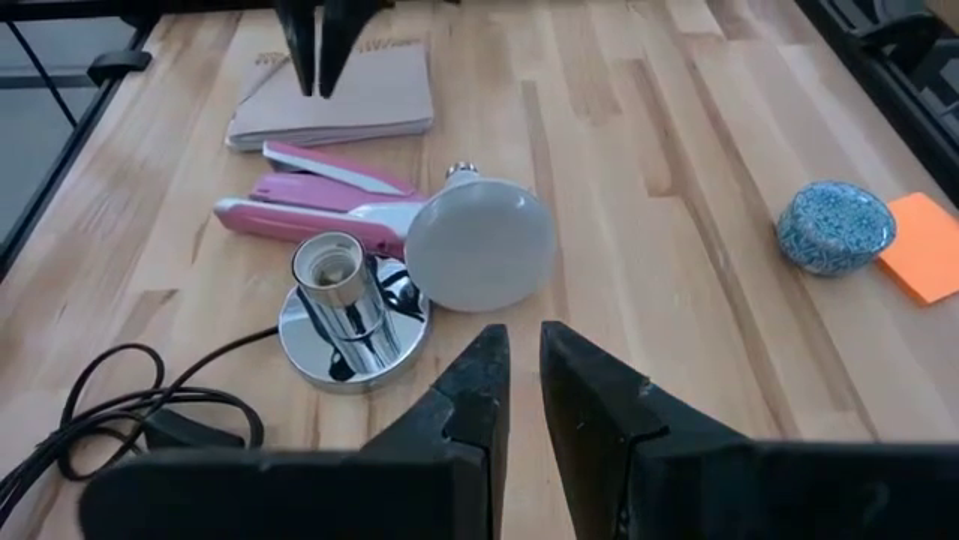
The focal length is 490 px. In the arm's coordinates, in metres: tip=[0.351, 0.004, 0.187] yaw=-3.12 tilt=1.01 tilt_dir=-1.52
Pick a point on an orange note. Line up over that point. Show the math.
Orange note: pixel (925, 243)
Spot straight below the gripper: (511, 521)
Gap right in the image ≈ 0.291 m
Gap up in the image ≈ 0.168 m
Image right, in the arm's axes = (cos(yaw), sin(yaw)) = (cos(-3.12), sin(-3.12)) = (-1.000, -0.022)
Image up, in the arm's axes = (-sin(yaw), cos(yaw)) = (0.022, -1.000)
Move = gap right · image right + gap up · image up = 0.291 · (-1.000, -0.022) + 0.168 · (0.022, -1.000) = (-0.287, -0.174) m
New position = tip + move = (0.351, 0.004) + (-0.287, -0.174) = (0.064, -0.170) m
Distance to move = √((-0.287)² + (-0.174)²) = 0.336 m
Lined up before the move (within 0.02 m)? 0.336 ≥ 0.02, so no
